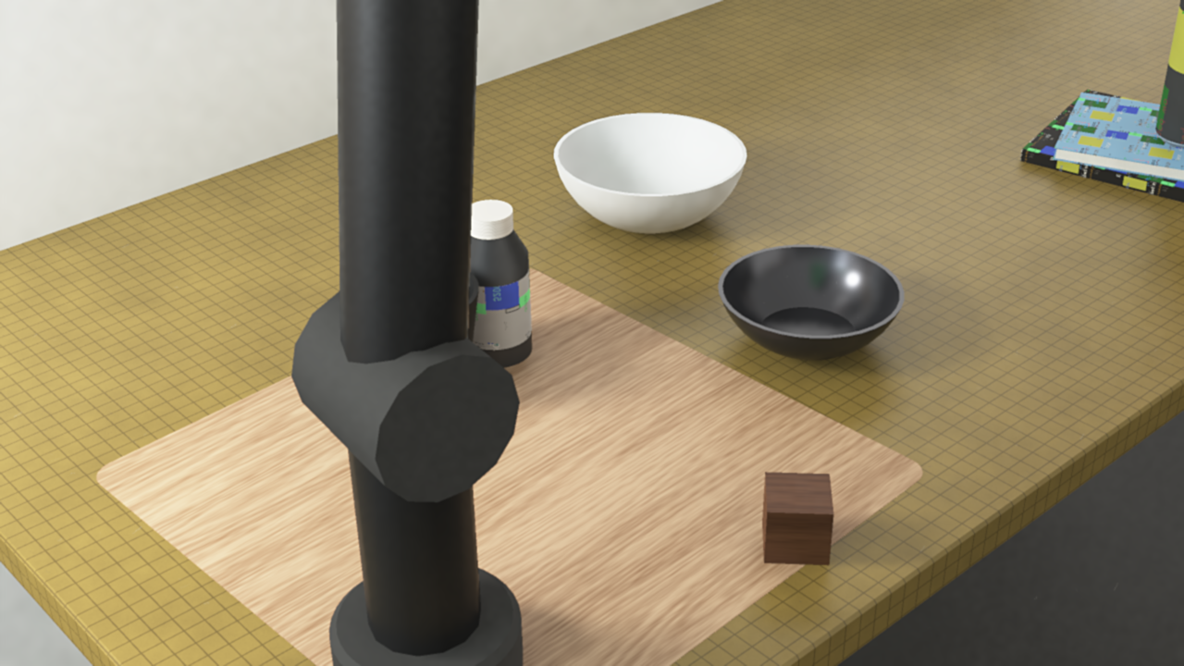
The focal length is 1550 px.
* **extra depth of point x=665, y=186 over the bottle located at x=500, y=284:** 24.8 centimeters.
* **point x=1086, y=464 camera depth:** 96.2 centimeters.
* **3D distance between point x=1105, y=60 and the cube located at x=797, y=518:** 82.0 centimeters.
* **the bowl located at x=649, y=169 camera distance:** 126.2 centimeters.
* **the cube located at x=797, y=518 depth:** 85.0 centimeters.
